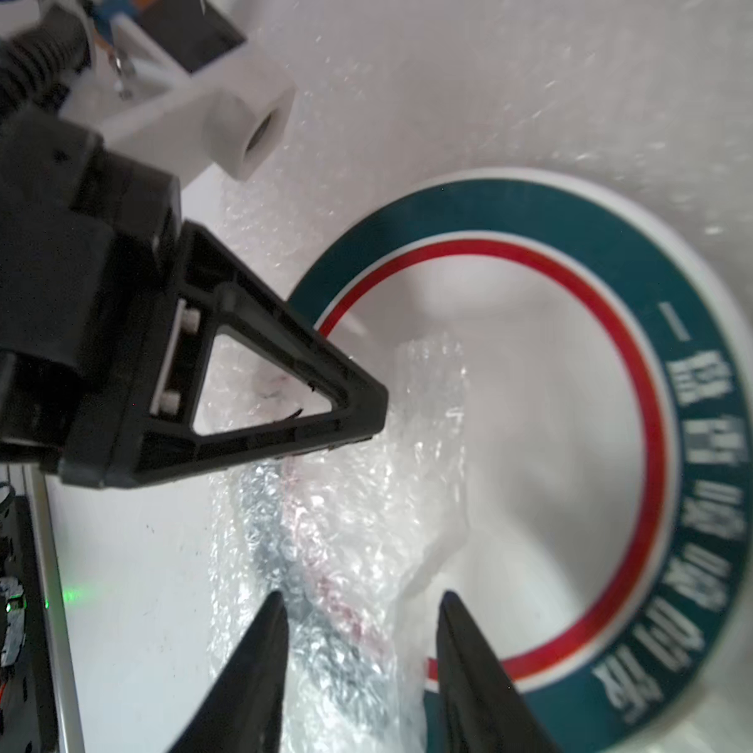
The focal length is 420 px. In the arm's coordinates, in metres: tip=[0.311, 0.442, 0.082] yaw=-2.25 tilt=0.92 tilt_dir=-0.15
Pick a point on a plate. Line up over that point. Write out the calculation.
Plate: at (608, 571)
Spot straight below the gripper: (461, 579)
Offset right in the picture ~ 0.044 m
Offset up in the picture ~ 0.006 m
Picture right, in the arm's axes = (cos(yaw), sin(yaw)) = (cos(-2.25), sin(-2.25)) = (-0.628, -0.778)
Picture up, in the arm's axes = (-sin(yaw), cos(yaw)) = (0.778, -0.628)
Move = offset right * picture right + offset up * picture up = 0.044 * (-0.628, -0.778) + 0.006 * (0.778, -0.628) = (-0.023, -0.038) m
Goal = tip + move = (0.311, 0.442) + (-0.023, -0.038) = (0.288, 0.404) m
Distance to move = sqrt((-0.023)**2 + (-0.038)**2) = 0.044 m
Lined up before moving (within 0.02 m)? 0.044 >= 0.02, so no
